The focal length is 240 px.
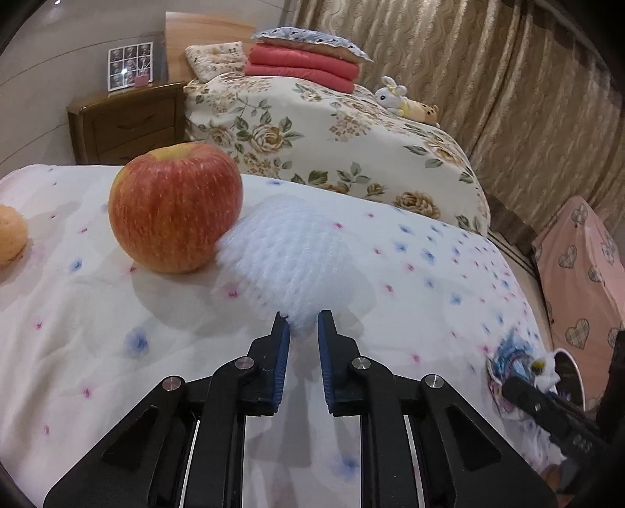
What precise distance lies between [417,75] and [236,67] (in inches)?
50.27

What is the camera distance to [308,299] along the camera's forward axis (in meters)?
0.122

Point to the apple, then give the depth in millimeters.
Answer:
[175,206], 106 millimeters

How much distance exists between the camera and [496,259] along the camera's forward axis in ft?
0.861

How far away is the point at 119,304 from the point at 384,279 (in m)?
0.198

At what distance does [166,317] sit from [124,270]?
0.055m

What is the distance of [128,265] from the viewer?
14.3cm

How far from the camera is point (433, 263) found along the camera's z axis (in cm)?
21.8

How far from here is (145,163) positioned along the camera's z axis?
10.6cm

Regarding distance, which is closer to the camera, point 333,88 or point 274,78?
point 274,78

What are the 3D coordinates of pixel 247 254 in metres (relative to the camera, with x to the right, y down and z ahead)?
(-0.028, -0.001, 0.123)

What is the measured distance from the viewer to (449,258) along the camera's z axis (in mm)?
231

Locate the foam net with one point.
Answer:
[291,262]

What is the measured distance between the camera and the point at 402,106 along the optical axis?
943 millimetres

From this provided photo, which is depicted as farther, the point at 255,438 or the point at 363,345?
the point at 363,345

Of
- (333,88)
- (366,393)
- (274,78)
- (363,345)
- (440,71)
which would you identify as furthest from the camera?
(440,71)

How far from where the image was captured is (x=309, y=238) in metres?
0.130

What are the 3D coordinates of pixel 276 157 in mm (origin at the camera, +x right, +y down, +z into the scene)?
(-93, -381, 871)

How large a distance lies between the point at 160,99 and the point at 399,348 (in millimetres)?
1187
